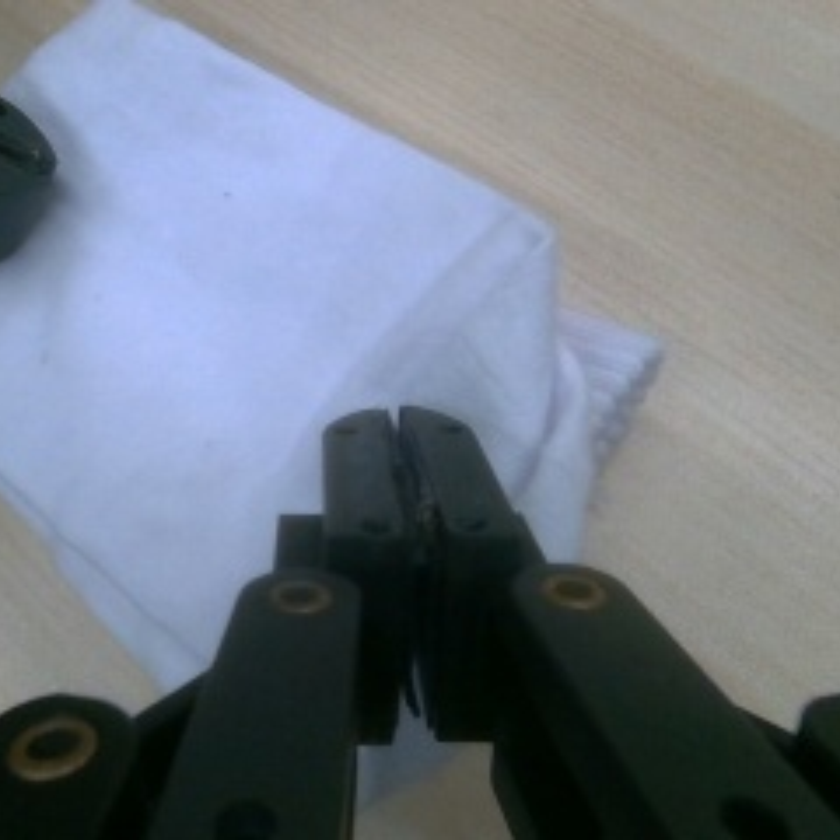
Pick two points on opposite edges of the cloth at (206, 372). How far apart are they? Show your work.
Physical span: about 8.0 cm
Endpoints: (60, 560), (390, 138)
Span in the image = sqrt((390 - 60)^2 + (560 - 138)^2) = 536 px
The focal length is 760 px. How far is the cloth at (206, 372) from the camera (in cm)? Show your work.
Distance = focal length * physical span / span in the image = 760 * 8.0 / 536 = 11.3 cm
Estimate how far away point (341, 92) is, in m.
0.146
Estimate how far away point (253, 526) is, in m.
0.108
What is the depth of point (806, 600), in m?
0.116
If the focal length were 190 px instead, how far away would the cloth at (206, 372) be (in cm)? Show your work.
Distance = focal length * physical span / span in the image = 190 * 8.0 / 536 = 2.8 cm
